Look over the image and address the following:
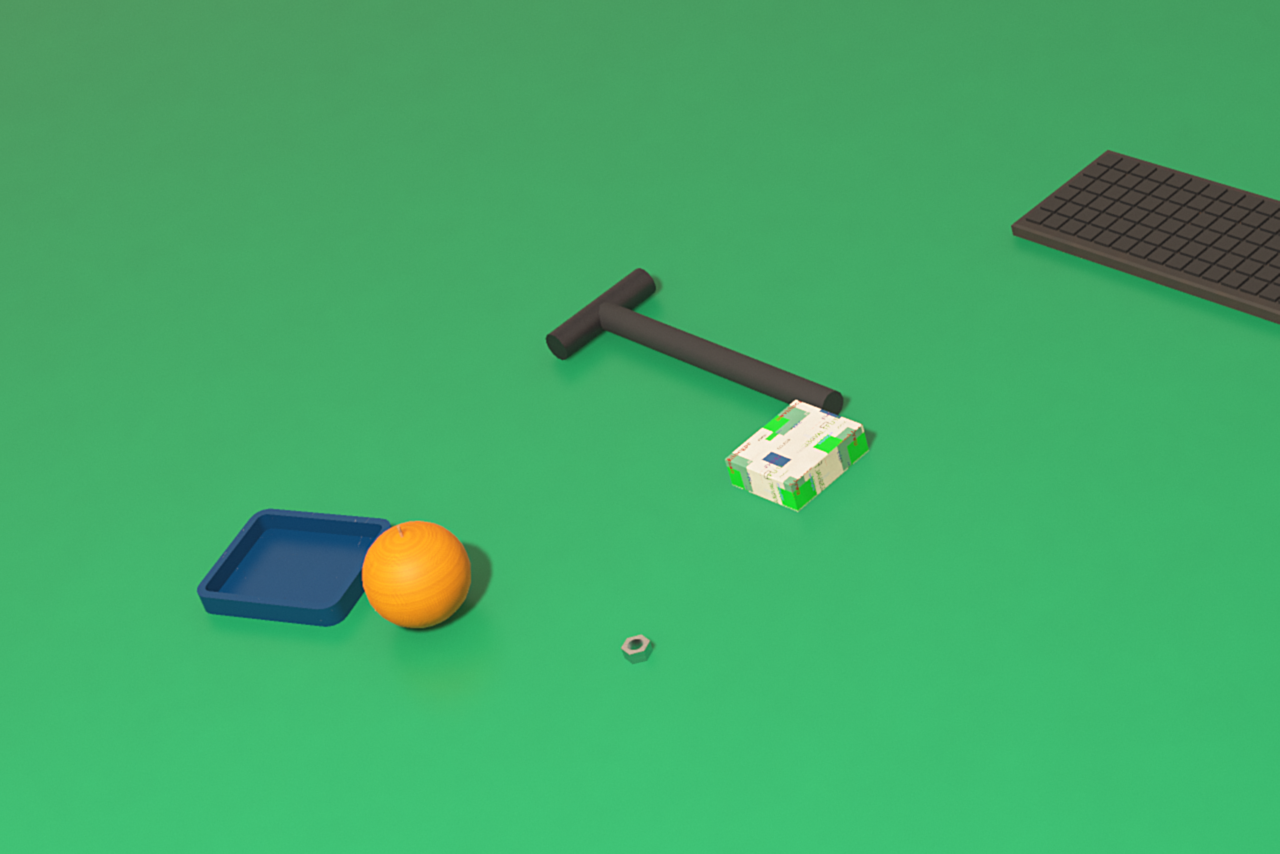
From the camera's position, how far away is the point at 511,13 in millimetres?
2997

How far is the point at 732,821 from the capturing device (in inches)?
75.91

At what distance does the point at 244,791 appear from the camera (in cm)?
208.3

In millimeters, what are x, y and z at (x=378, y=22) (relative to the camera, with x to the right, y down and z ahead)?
(-285, -441, 3060)

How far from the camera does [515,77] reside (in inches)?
113.32

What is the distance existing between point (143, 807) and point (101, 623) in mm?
245

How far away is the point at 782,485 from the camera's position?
7.145ft

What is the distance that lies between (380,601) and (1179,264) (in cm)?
70.7

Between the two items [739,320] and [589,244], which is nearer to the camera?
[739,320]

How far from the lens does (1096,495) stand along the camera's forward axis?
2110mm

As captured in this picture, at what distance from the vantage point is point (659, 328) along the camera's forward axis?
2.393 meters

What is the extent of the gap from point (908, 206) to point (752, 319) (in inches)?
7.63

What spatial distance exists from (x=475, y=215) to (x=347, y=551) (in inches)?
19.65

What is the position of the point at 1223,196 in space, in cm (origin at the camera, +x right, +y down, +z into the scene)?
(49.0, -19.3, 235.5)

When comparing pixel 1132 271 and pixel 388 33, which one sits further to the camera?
pixel 388 33

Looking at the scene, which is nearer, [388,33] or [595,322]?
[595,322]

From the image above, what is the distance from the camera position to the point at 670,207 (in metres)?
2.597
